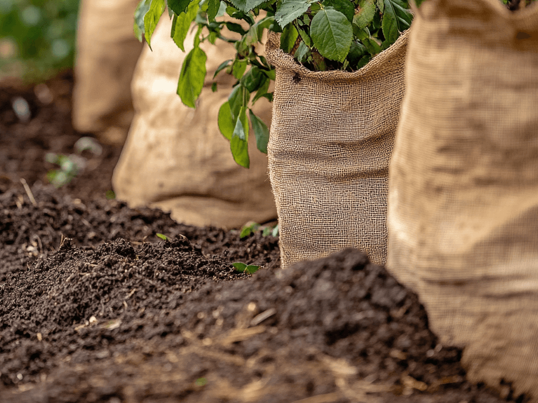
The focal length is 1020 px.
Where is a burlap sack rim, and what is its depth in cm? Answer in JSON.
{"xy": [331, 75], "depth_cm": 165.8}
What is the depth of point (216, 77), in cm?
214.6
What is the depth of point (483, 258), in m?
1.389
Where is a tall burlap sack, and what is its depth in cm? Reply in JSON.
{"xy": [333, 153], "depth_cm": 169.6}
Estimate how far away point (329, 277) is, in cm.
145.3
